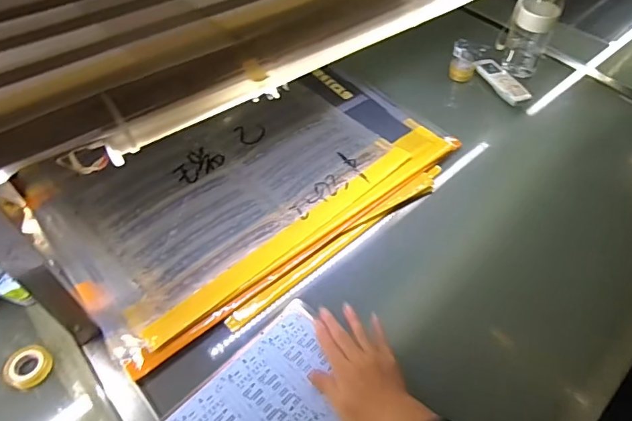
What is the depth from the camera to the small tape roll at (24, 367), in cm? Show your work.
Opposite edges: (2, 367), (53, 367)
True size across the view ≈ 5.9 cm
Apparent size = 53 − 2 = 51 px
Focal length ≈ 450 px
Depth = focal length × true size ÷ apparent size = 450 × 5.9 ÷ 51 = 52.1 cm
